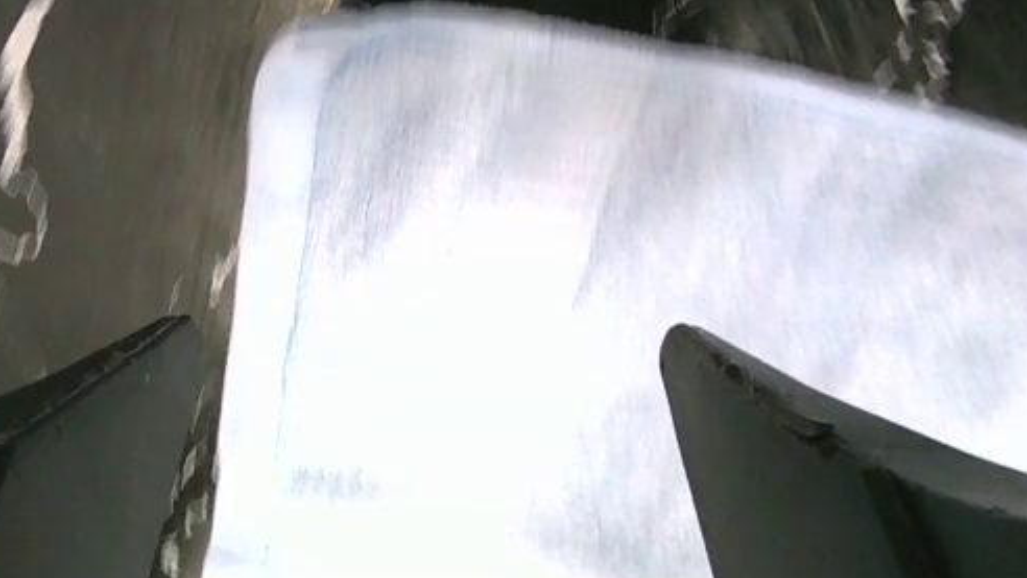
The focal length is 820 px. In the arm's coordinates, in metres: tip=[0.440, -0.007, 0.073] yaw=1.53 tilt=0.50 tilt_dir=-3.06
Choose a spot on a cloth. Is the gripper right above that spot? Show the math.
Cloth: pixel (495, 201)
Going straight down, the gripper lands at: (448, 240)
Offset right in the image ≈ 0.012 m
Offset up in the image ≈ 0.011 m
Image right, in the arm's axes = (cos(yaw), sin(yaw)) = (cos(1.53), sin(1.53)) = (0.041, 0.999)
Image up, in the arm's axes = (-sin(yaw), cos(yaw)) = (-0.999, 0.041)
Move = offset right · image right + offset up · image up = 0.012 · (0.041, 0.999) + 0.011 · (-0.999, 0.041) = (-0.010, 0.012) m
New position = tip + move = (0.440, -0.007) + (-0.010, 0.012) = (0.430, 0.005) m
Length of the move = √((-0.010)² + 0.012²) = 0.016 m
Lined up (within 0.02 m)? 0.016 < 0.02, so yes
